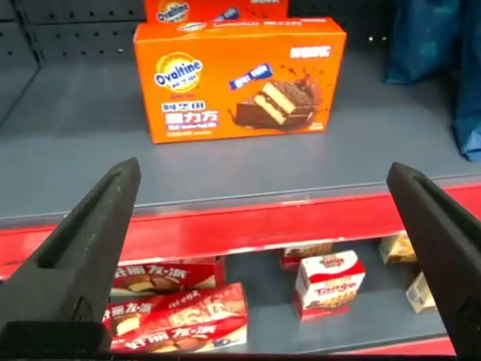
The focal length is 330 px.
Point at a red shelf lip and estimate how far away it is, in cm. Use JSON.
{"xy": [225, 231], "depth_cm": 27.4}
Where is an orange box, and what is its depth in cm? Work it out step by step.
Pixel: (238, 76)
Opposite edges: (141, 84), (337, 76)
Apparent size = sqrt((337 - 141)^2 + (84 - 76)^2) = 196 px
Actual size ≈ 17.5 cm
Depth = focal length * actual size / apparent size = 330 * 17.5 / 196 = 29.5 cm
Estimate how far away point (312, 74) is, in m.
0.295
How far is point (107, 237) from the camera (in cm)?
9.2
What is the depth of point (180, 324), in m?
0.496
